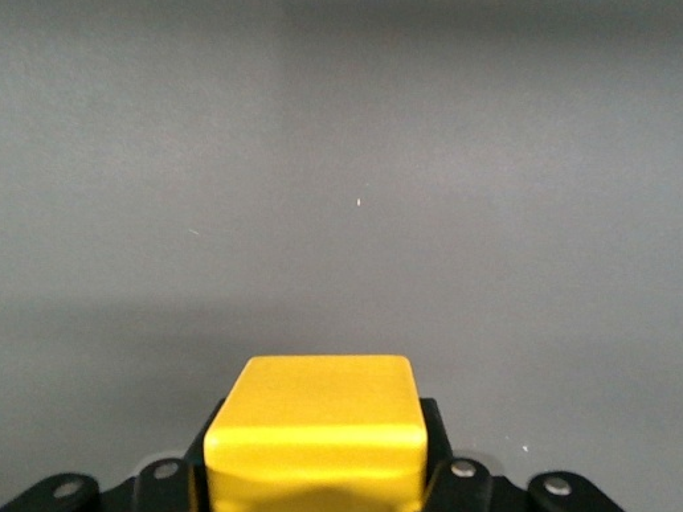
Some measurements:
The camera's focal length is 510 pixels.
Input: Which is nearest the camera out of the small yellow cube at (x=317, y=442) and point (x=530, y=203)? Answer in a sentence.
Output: It looks like the small yellow cube at (x=317, y=442) is nearer.
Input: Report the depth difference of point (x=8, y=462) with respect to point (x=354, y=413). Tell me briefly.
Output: Just about 0.295 m.
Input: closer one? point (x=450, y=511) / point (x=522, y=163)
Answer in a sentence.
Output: The nearer one is point (x=450, y=511).
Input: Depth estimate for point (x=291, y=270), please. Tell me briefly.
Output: 0.394 m from the camera.
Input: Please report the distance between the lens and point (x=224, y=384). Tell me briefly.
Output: Looks like 0.406 m.
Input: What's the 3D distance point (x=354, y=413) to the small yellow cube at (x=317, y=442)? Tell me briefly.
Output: roughly 0.013 m
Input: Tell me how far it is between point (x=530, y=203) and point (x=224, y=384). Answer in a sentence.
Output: They're about 0.275 m apart.
